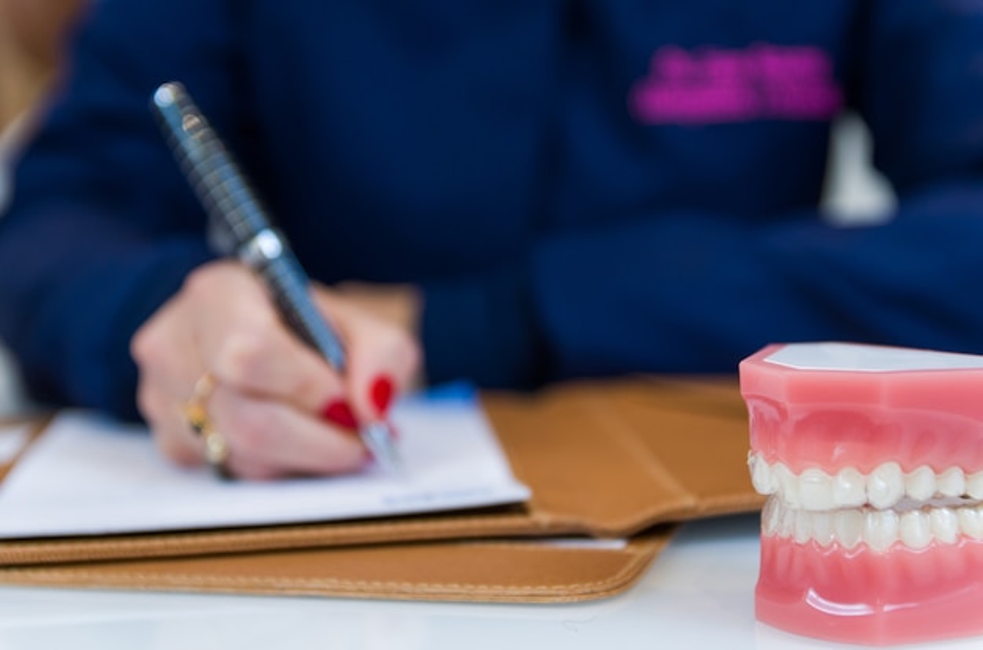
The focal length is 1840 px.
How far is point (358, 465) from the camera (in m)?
0.53
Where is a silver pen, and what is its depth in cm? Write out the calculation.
Pixel: (253, 239)
Edge pixels: (159, 88), (398, 468)
Size in the image = √((398 − 159)² + (468 − 88)²) = 449 px
Actual size ≈ 13.3 cm
Distance = focal length × actual size / size in the image = 1840 × 13.3 / 449 = 54.5 cm
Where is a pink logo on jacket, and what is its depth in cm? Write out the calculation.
Pixel: (737, 85)
Edge pixels: (632, 90), (836, 82)
Size in the image = √((836 − 632)² + (90 − 82)²) = 204 px
Actual size ≈ 8.2 cm
Distance = focal length × actual size / size in the image = 1840 × 8.2 / 204 = 74.0 cm
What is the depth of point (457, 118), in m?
0.73
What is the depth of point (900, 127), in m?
0.74
